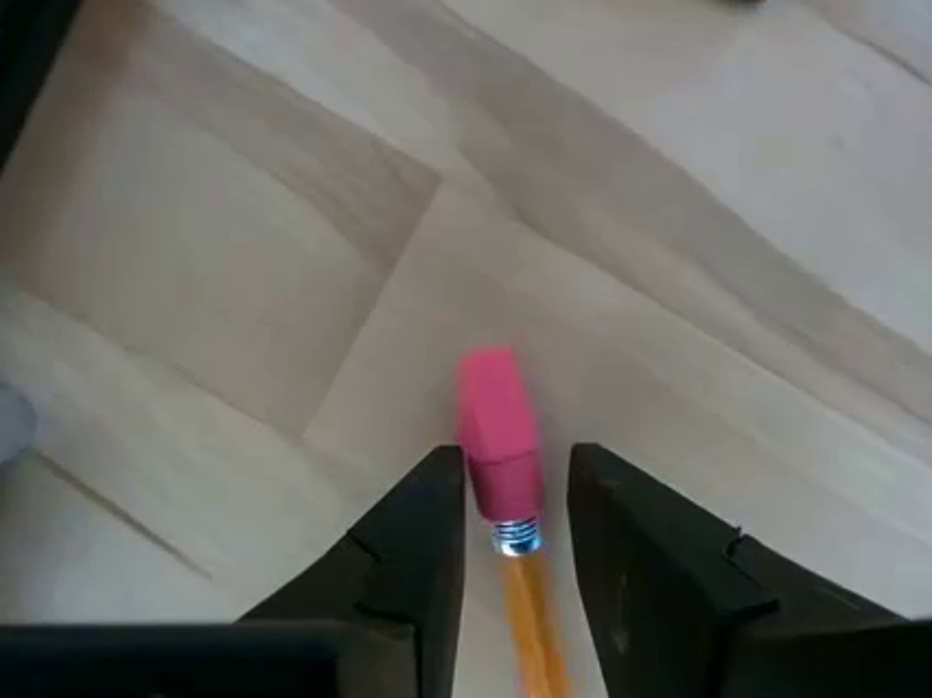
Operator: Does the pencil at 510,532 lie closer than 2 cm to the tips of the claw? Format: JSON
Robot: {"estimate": true}
